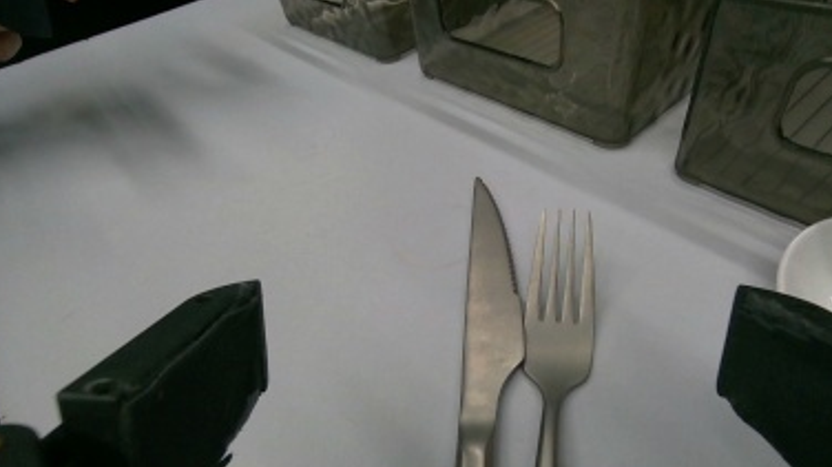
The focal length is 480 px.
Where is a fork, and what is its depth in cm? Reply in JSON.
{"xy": [560, 337], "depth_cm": 16.2}
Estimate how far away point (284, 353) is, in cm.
17.7
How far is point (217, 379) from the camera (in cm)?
7.0
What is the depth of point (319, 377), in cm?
16.8
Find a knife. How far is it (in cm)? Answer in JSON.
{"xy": [492, 344], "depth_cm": 16.4}
